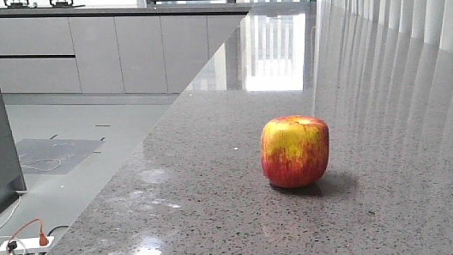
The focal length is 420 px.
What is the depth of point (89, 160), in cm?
284.3
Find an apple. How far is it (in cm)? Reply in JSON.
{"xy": [295, 151], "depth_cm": 39.1}
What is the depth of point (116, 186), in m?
0.43
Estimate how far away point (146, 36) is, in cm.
382.3
